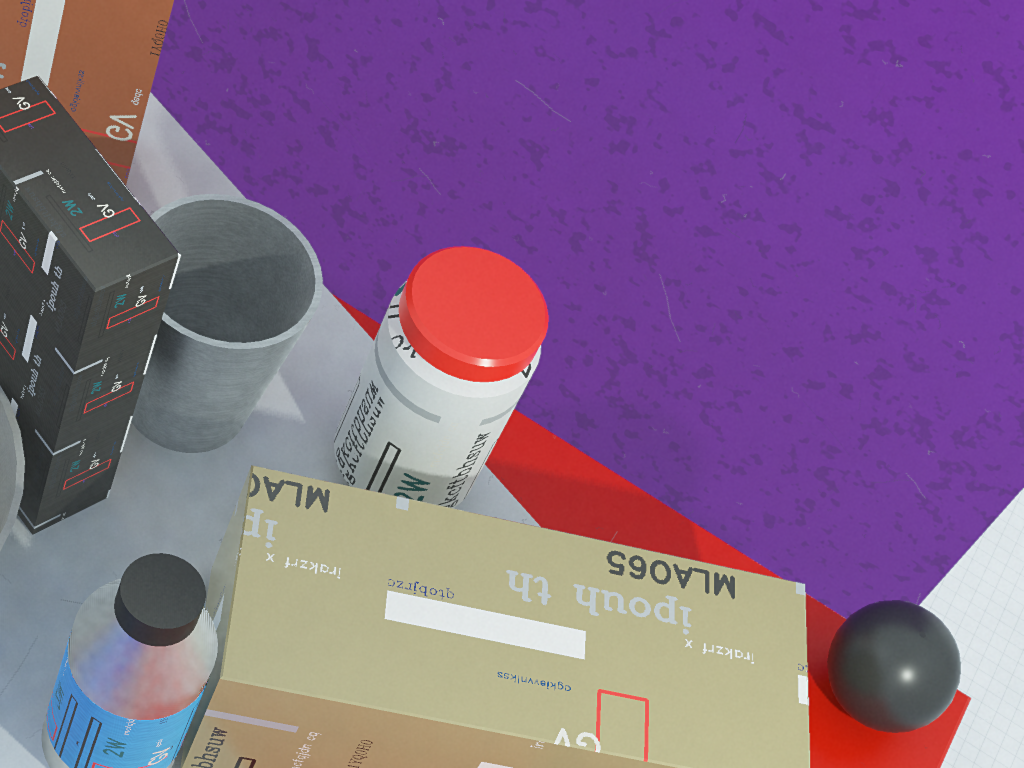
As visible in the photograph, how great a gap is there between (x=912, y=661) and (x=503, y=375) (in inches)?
8.44

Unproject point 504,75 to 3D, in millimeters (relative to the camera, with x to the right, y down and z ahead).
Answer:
(-4, -172, 1273)

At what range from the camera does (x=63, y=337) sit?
2.714 ft

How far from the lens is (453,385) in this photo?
35.50 inches

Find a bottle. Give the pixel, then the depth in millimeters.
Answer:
(132, 670), 798 millimeters

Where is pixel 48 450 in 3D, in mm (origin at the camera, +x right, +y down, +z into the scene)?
(-178, 26, 877)

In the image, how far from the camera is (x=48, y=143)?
2.704 ft

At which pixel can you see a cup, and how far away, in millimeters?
[226, 299], 970 millimeters

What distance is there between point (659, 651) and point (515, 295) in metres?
0.153

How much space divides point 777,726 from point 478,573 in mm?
129

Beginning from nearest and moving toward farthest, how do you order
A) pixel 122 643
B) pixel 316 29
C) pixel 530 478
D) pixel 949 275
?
pixel 122 643, pixel 530 478, pixel 949 275, pixel 316 29

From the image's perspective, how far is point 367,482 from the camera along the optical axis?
0.965m

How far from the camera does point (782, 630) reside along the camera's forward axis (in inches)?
35.63

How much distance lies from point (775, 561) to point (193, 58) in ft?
1.565

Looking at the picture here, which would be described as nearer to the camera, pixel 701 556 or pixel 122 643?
pixel 122 643

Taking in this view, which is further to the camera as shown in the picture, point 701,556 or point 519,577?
point 701,556

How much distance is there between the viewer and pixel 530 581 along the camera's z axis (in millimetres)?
883

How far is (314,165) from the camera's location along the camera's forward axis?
54.90 inches

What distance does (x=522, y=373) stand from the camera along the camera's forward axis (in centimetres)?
91.5
